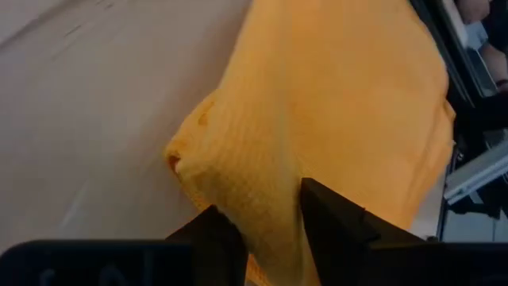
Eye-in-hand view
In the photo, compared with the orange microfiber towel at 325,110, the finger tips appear lower.
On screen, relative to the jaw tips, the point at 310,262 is lower.
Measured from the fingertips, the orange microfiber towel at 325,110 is 6.9 centimetres away.
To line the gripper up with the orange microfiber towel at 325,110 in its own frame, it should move 3.2 centimetres right and 2.2 centimetres up.
